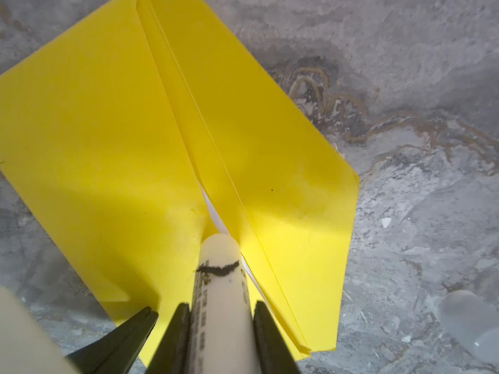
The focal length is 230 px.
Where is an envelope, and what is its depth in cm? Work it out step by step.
Pixel: (100, 139)
Edges: (71, 27), (312, 352)
Span in pixels = √((312 - 71)² + (352 - 27)²) = 405 px
True span ≈ 22.3 cm
Distance from the camera = focal length × true span / span in pixels = 230 × 22.3 / 405 = 12.7 cm
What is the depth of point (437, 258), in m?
0.138
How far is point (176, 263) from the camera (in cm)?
14.0
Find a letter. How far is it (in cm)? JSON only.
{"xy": [211, 209], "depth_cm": 12.9}
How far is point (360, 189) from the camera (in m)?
0.127
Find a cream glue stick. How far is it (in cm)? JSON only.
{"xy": [222, 284], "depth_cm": 9.1}
